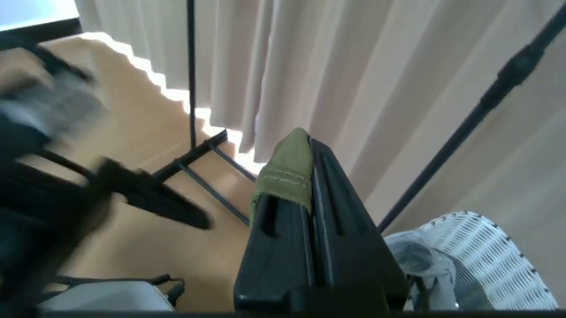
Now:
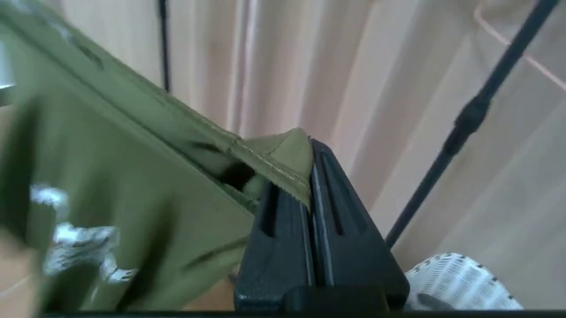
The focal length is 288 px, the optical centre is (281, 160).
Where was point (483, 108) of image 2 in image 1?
[533, 59]
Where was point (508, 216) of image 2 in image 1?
[532, 180]
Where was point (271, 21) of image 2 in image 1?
out of view
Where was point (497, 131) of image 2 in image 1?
[539, 90]
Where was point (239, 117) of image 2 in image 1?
[263, 64]
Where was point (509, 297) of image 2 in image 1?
[520, 255]
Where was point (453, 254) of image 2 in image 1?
[469, 213]
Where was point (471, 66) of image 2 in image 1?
[524, 15]
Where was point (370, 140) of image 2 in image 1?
[398, 94]
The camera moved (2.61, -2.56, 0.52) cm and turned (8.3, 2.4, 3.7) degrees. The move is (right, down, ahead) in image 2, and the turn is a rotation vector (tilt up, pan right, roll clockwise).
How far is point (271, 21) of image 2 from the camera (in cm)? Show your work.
Match in image 1: out of view, so can't triangulate
Estimated depth ~ 66.6 cm
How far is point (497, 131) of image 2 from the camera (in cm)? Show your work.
Match in image 1: (539, 90)
Lens distortion: small
With the camera's turn undone = (539, 90) rotated by (-8.3, -2.4, -3.7) degrees = (508, 120)
Parallax in x = 508 - 497 = 11 px
Pixels from centre = 508 - 281 = 227 px
Depth = (focal length * move right - pixels from centre * move ahead) / parallax = (288 * 2.61 - 227 * 0.52) / 11 = (751.68 - 118.04) / 11 = 633.64 / 11 = 57.6 cm
